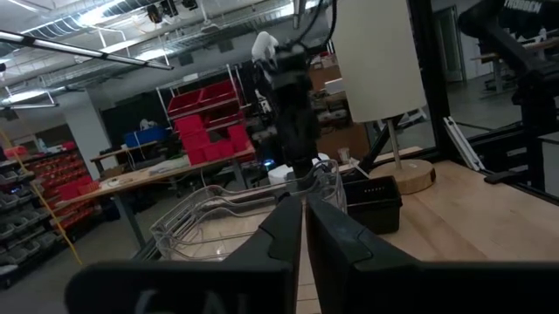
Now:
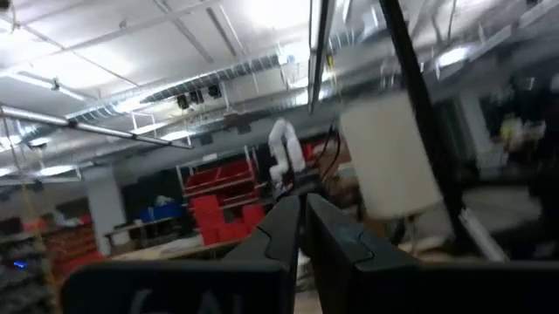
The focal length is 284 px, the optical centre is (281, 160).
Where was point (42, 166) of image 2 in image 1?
[8, 91]
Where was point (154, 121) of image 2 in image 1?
[125, 38]
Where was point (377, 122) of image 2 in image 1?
[367, 17]
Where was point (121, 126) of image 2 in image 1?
[88, 43]
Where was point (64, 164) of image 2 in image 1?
[32, 89]
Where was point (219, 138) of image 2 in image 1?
[200, 57]
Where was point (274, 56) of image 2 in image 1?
out of view
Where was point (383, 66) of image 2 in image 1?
out of view
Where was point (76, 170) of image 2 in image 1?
[48, 95]
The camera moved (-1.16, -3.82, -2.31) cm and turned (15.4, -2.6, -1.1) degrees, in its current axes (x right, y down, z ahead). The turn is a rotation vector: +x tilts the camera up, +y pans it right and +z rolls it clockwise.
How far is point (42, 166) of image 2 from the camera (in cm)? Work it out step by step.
Match in image 1: (8, 91)
Lens distortion: small
Corrected for the turn = (8, 91) rotated by (-15.4, 2.6, 1.1) degrees = (40, 165)
Parallax in x = 40 - 42 = -2 px, too small to triangulate
Estimated depth ~ 480.5 cm
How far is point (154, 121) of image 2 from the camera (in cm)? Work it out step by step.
Match in image 1: (125, 38)
Lens distortion: small
Corrected for the turn = (125, 38) rotated by (-15.4, 2.6, 1.1) degrees = (153, 120)
Parallax in x = 153 - 154 = -1 px, too small to triangulate
Estimated depth ~ 473.9 cm
